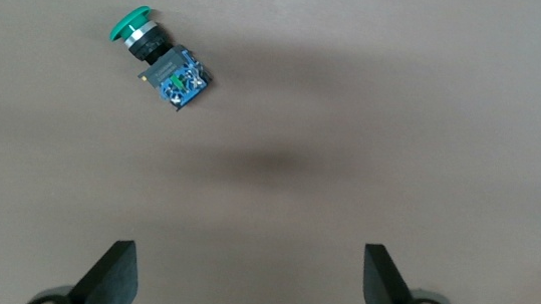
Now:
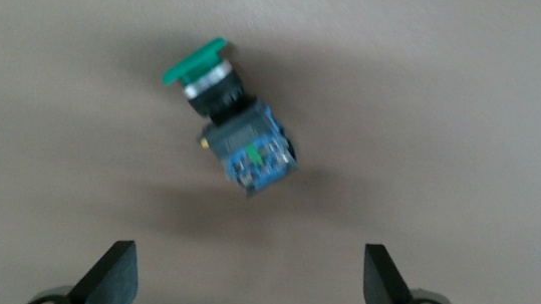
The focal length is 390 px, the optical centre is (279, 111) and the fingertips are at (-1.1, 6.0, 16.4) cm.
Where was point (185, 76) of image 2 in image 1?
[123, 32]
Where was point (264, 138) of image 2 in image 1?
[181, 69]
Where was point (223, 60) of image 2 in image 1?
[150, 20]
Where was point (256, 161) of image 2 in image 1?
[179, 85]
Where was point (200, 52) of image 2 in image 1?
[131, 14]
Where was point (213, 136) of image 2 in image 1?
[147, 72]
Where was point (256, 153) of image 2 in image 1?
[178, 80]
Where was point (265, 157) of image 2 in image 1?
[185, 82]
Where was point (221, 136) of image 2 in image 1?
[152, 71]
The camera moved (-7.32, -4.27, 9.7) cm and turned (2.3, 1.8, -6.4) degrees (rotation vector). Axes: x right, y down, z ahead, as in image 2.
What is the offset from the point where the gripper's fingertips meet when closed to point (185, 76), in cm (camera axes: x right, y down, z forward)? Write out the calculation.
Same point in image 1: (123, 32)
Lens distortion: small
Corrected for the turn = (123, 32) rotated by (-2.3, -1.8, 6.4) degrees = (119, 30)
Shift in x = 119 - 185 = -66 px
Pixels from centre = 119 - 279 = -160 px
Depth = (focal length × move right - pixels from centre × move ahead) / shift = (390 × (-7.32) - (-160) × 9.7) / (-66) = (-2854.8 - (-1552)) / (-66) = -1302.8 / (-66) = 19.7 cm
Right of the camera = (x - centre x) × depth / focal length = (185 - 279) × 19.7 / 390 = -4.7 cm
Down from the camera = (y - centre y) × depth / focal length = (76 - 111) × 19.7 / 390 = -1.8 cm
Offset = (right, down, depth) - fingertips = (-4.7, -1.8, 19.7) - (-1.1, 6.0, 16.4) = (-3.6, -7.8, 3.3) cm
Is that point where the fingertips would close? no
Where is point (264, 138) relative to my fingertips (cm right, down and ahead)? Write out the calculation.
Same point in image 1: (181, 69)
Lens distortion: small
Corrected for the turn = (181, 69) rotated by (-2.3, -1.8, 6.4) degrees = (173, 73)
Shift in x = 173 - 264 = -91 px
Pixels from centre = 173 - 279 = -106 px
Depth = (focal length × move right - pixels from centre × move ahead) / shift = (390 × (-7.32) - (-106) × 9.7) / (-91) = (-2854.8 - (-1028.2)) / (-91) = -1826.6 / (-91) = 20.1 cm
Right of the camera = (x - centre x) × depth / focal length = (264 - 279) × 20.1 / 390 = -0.8 cm
Down from the camera = (y - centre y) × depth / focal length = (138 - 111) × 20.1 / 390 = 1.4 cm
Offset = (right, down, depth) - fingertips = (-0.8, 1.4, 20.1) - (-1.1, 6.0, 16.4) = (0.3, -4.6, 3.7) cm
Is that point where the fingertips would close? no
